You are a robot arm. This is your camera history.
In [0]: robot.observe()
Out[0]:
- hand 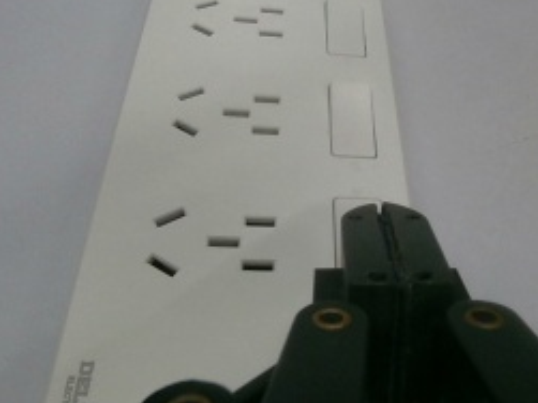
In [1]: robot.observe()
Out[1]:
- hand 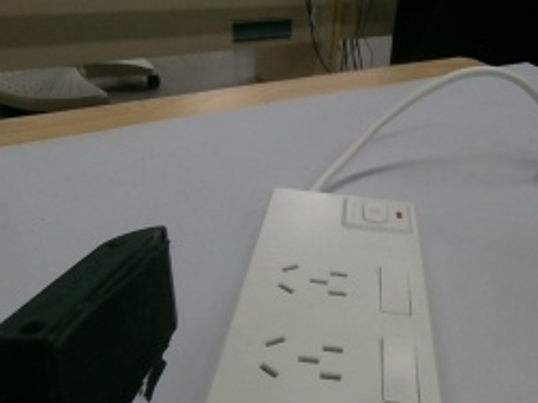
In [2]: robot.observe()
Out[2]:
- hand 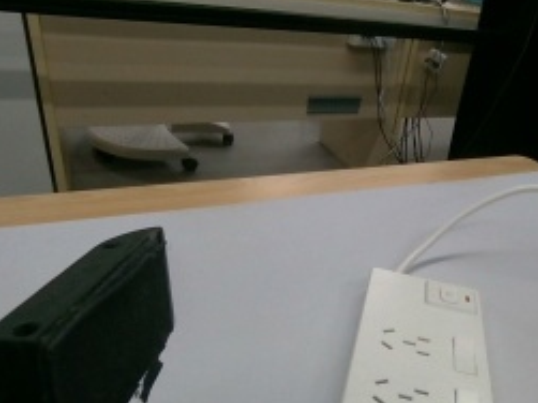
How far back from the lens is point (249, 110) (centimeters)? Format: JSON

{"estimate_cm": 157.7}

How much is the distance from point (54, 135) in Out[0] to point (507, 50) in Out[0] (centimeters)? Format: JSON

{"estimate_cm": 19.0}

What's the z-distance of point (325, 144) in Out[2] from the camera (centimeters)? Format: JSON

{"estimate_cm": 217.6}

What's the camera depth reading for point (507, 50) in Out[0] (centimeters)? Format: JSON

{"estimate_cm": 20.2}

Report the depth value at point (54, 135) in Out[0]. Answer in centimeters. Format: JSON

{"estimate_cm": 17.1}

